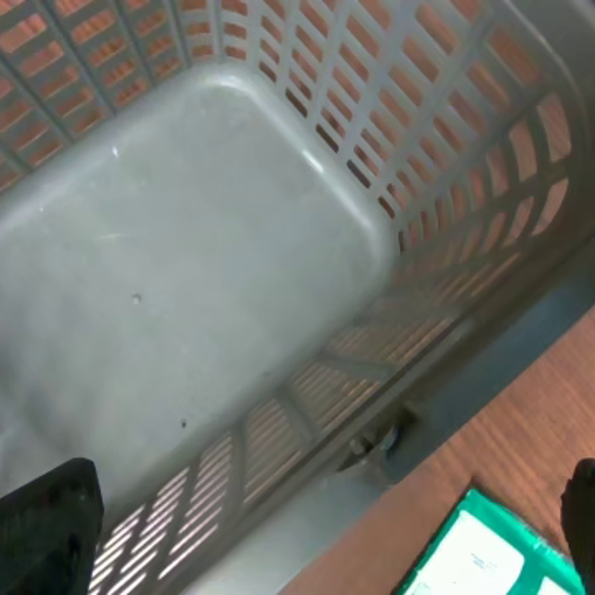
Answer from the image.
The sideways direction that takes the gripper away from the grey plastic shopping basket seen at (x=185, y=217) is right.
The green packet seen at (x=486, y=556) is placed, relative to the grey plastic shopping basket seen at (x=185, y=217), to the right in this shot.
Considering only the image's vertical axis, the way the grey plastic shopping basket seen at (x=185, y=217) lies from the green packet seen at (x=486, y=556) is up.
